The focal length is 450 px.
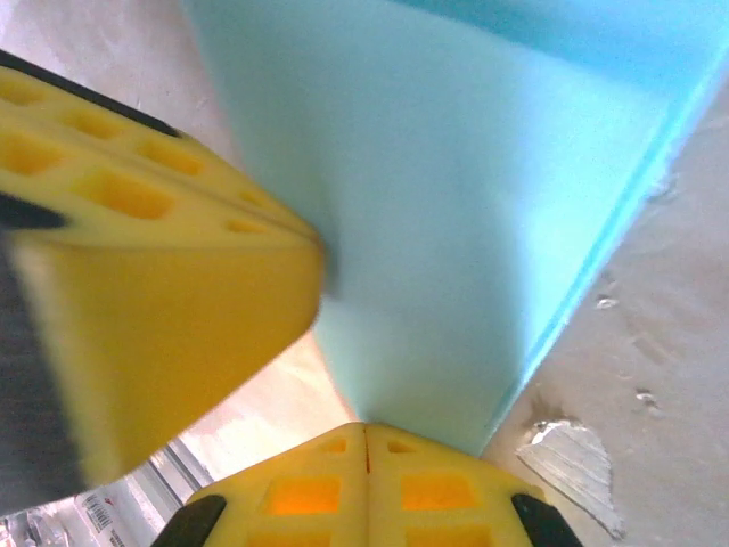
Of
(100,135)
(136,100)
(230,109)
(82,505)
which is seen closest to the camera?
(100,135)

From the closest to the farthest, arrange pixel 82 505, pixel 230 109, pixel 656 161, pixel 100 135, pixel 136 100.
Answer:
pixel 656 161
pixel 100 135
pixel 230 109
pixel 136 100
pixel 82 505

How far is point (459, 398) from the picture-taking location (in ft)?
0.24

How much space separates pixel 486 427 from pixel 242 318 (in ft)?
0.14

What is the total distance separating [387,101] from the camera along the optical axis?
0.07 meters

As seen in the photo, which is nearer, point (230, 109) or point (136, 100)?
point (230, 109)

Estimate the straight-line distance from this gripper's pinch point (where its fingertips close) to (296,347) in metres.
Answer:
0.03

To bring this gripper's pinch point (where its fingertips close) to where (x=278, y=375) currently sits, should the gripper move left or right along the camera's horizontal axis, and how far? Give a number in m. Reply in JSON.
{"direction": "left", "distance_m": 0.022}

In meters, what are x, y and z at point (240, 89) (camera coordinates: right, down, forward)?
(-0.025, -0.038, 0.089)

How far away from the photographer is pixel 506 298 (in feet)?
0.21

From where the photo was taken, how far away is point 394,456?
0.07 m

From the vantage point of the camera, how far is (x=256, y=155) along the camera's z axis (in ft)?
0.30

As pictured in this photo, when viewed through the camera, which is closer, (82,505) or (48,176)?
(48,176)

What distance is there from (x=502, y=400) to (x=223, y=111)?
7.9 cm

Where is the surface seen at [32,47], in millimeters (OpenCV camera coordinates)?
(-120, -83, 160)

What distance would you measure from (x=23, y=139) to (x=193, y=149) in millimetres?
27

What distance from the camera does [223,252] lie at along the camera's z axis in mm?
55

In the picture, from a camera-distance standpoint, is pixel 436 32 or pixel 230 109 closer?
pixel 436 32

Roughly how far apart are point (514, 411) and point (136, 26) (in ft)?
0.40

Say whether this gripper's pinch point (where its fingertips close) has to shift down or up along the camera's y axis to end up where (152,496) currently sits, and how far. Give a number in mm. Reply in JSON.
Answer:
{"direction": "down", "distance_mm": 72}

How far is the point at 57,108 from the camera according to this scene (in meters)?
0.07

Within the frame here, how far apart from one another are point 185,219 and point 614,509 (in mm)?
70

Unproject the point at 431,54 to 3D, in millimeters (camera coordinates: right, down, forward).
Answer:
(9, -31, 61)

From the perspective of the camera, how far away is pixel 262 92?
8.6 cm

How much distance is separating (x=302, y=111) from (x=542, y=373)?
0.193ft

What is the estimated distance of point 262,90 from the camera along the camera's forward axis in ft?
0.28

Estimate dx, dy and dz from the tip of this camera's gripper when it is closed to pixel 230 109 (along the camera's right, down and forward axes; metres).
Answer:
(-0.029, -0.071, 0.000)
